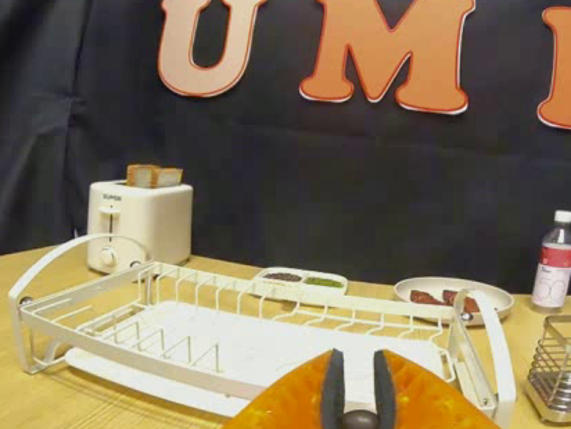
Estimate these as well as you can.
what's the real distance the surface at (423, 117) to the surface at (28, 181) A string stretched from the surface at (423, 117) to the surface at (28, 181) would measure 87.3 centimeters.
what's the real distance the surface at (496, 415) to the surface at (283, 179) A string stretched from the surface at (496, 415) to the surface at (283, 179) would measure 74.3 centimeters.
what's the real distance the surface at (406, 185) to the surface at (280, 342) A string stretched from the surface at (406, 185) to the surface at (280, 342) would measure 49.1 centimeters.
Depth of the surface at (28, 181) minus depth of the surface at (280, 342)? The depth of the surface at (28, 181) exceeds that of the surface at (280, 342) by 42.6 centimeters.
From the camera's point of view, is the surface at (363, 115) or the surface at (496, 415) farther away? Of the surface at (496, 415) and the surface at (363, 115), the one with the larger depth is the surface at (363, 115).
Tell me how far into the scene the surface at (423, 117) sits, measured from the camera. The estimated depth of the surface at (423, 117) from the camera is 83.2 centimeters.
